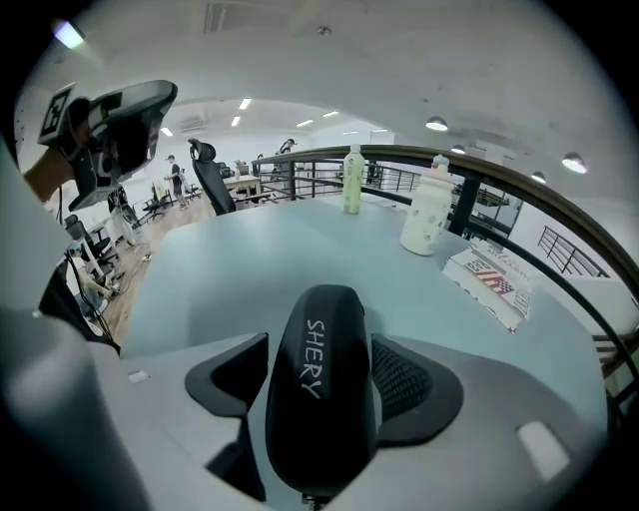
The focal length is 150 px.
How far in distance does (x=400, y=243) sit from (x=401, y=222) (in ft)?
0.597

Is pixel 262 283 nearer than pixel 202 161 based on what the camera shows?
Yes

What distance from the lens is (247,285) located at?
21.8 cm

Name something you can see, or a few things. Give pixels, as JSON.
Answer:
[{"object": "case", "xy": [321, 400]}]

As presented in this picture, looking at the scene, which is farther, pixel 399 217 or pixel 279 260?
pixel 399 217

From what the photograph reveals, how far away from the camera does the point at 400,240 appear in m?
0.322

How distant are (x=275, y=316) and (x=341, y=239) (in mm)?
236

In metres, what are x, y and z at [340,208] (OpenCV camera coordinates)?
(0.085, -0.193, 0.554)

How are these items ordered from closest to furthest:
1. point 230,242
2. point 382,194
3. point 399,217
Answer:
point 230,242
point 399,217
point 382,194

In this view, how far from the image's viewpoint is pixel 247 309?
183 millimetres

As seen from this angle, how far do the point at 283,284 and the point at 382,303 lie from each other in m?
0.148

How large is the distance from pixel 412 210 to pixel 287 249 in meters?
0.271

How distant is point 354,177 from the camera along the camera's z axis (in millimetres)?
418

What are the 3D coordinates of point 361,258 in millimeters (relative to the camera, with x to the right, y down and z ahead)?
(83, 1, 283)

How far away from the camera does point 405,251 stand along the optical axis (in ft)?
1.020

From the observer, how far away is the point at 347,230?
15.37 inches

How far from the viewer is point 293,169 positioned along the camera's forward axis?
136.4cm

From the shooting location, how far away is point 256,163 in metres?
2.066
